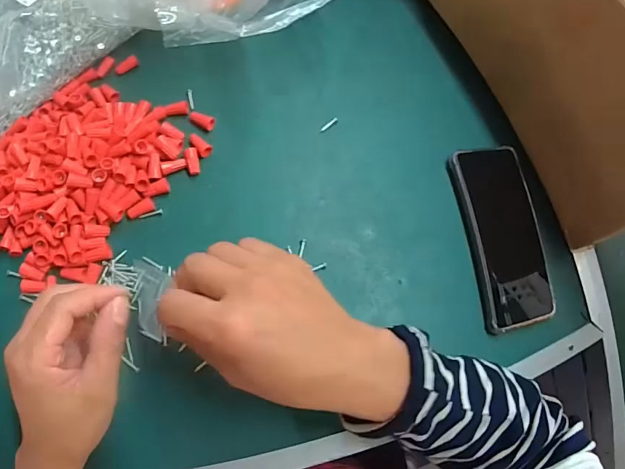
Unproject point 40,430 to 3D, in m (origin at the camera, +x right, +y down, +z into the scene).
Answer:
(-0.145, 0.114, 0.200)

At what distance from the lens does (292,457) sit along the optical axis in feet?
1.000

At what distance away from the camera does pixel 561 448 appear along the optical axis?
254 mm

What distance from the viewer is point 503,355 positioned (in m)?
0.355

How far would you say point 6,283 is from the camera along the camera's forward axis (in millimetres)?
316

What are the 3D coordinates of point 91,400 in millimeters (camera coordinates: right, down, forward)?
(-119, 95, 216)

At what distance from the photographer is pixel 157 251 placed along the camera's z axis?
0.344 m

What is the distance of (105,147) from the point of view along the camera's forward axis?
342mm

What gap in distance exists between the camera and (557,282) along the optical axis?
0.382 meters

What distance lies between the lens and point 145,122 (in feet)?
1.182

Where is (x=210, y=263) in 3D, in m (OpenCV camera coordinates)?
(-0.057, 0.016, 0.244)

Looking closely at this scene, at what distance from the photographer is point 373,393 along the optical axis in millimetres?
230

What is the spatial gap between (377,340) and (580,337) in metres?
0.277
